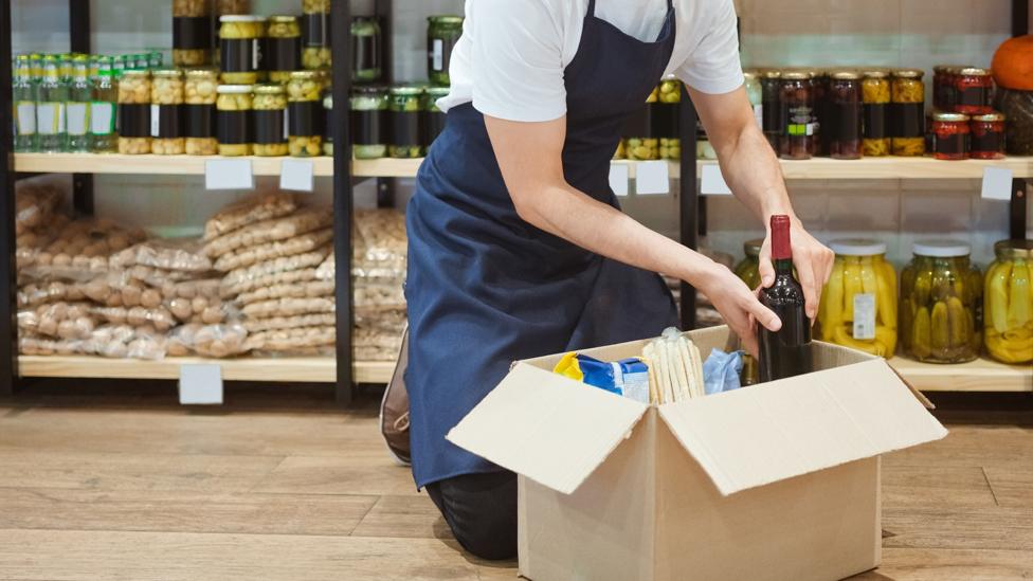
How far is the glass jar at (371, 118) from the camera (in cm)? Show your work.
Edges: (369, 87), (369, 159)
Real size ≈ 17.0 cm
Size in the image = 159 − 87 = 72 px
Focal length ≈ 1400 px
Depth = focal length × real size / size in the image = 1400 × 17.0 / 72 = 330.6 cm
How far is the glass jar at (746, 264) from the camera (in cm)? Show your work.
Edges: (755, 238), (752, 290)
Real size ≈ 12.3 cm
Size in the image = √((755 − 752)² + (290 − 238)²) = 52 px
Depth = focal length × real size / size in the image = 1400 × 12.3 / 52 = 331.2 cm
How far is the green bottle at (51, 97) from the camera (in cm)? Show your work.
Edges: (52, 54), (50, 151)
Real size ≈ 23.8 cm
Size in the image = √((52 − 50)² + (151 − 54)²) = 97 px
Depth = focal length × real size / size in the image = 1400 × 23.8 / 97 = 343.5 cm
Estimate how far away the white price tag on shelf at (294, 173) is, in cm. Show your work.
Edges: (279, 175), (313, 175)
Real size ≈ 8.0 cm
Size in the image = 313 − 279 = 34 px
Depth = focal length × real size / size in the image = 1400 × 8.0 / 34 = 329.4 cm
